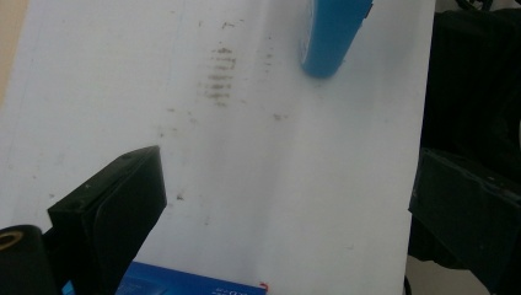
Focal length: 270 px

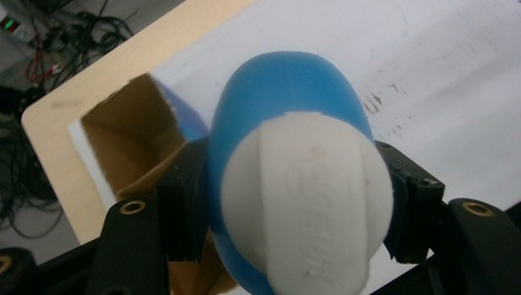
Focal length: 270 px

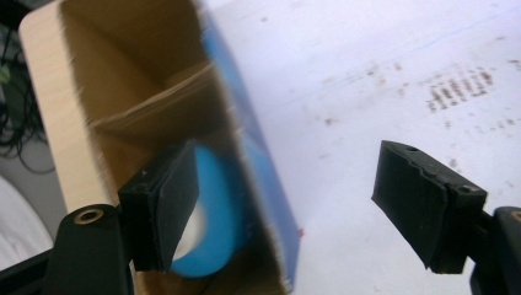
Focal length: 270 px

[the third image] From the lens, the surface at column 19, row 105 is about 1.162 m away.
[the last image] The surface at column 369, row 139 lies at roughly 0.310 m from the camera.
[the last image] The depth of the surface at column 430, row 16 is 0.310 m.
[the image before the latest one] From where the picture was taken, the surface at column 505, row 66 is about 0.411 m away.
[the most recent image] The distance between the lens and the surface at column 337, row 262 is 0.304 m.
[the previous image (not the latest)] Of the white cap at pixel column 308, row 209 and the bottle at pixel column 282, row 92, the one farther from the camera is the bottle.
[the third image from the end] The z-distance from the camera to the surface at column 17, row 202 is 0.314 m.
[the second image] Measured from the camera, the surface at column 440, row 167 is 0.405 m away.
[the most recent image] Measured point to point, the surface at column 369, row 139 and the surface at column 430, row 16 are 0.162 m apart.
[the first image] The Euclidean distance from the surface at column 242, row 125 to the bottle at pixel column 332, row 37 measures 0.135 m.
